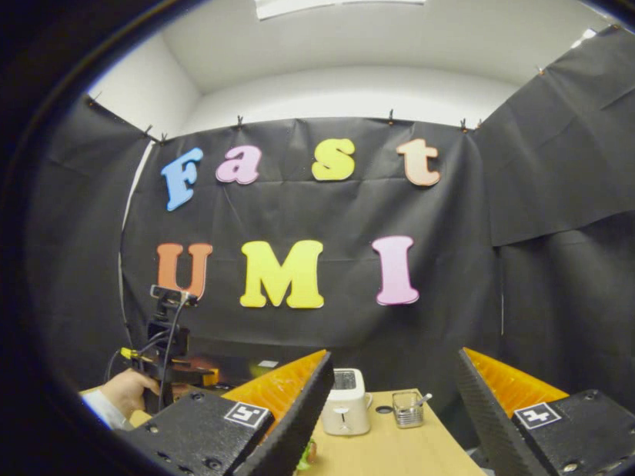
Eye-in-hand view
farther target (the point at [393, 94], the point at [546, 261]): the point at [393, 94]
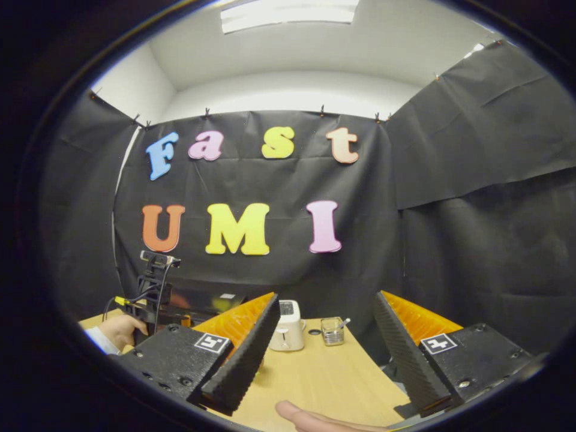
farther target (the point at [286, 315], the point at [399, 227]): the point at [399, 227]
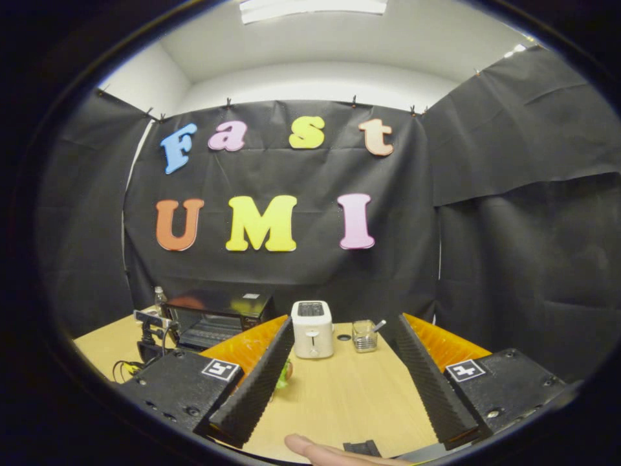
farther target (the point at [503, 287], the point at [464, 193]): the point at [464, 193]
